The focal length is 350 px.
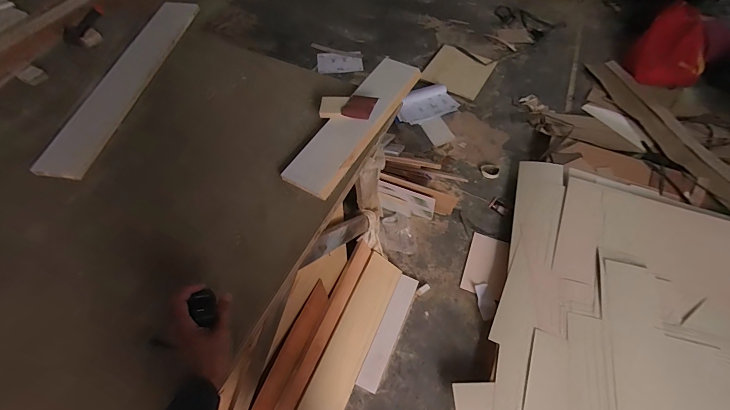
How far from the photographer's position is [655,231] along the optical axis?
142.9 cm

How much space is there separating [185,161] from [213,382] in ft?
1.858

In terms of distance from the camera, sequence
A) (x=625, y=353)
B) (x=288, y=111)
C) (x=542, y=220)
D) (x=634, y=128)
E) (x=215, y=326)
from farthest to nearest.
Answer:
(x=634, y=128)
(x=542, y=220)
(x=625, y=353)
(x=288, y=111)
(x=215, y=326)

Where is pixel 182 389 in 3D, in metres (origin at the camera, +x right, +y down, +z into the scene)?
(-0.243, 0.247, 0.463)

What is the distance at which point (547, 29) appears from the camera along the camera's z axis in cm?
223.9

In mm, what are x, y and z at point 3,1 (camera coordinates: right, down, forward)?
(-1154, -648, 1107)

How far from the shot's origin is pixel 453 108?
191.1 centimetres

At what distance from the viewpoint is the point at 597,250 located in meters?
1.403

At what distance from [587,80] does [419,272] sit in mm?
1572

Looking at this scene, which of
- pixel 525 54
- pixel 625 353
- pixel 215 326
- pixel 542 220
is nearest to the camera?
pixel 215 326

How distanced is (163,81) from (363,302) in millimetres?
981

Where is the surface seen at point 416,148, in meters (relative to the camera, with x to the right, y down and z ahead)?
(0.271, -0.297, 1.812)

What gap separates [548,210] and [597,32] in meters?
1.470

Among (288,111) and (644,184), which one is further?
(644,184)

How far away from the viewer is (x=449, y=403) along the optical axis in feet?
3.927

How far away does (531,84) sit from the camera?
2019mm

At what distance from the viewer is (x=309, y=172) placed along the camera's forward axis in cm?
78.7

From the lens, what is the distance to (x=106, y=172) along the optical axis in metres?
0.809

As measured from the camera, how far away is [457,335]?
1.331m

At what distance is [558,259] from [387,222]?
0.720 m

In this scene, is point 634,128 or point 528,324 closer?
point 528,324

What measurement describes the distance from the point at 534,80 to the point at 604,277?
1.223 metres

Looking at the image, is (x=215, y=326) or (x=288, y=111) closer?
(x=215, y=326)
